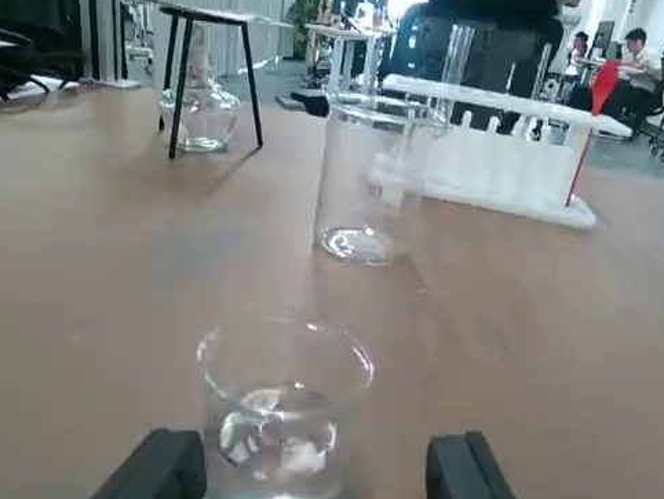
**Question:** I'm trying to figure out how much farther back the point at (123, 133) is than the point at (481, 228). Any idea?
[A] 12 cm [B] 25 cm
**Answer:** [A] 12 cm

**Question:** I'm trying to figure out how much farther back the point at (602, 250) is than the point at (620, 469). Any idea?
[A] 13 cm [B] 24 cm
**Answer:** [B] 24 cm

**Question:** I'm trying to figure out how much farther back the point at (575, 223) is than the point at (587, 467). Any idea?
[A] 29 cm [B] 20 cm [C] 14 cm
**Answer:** [A] 29 cm

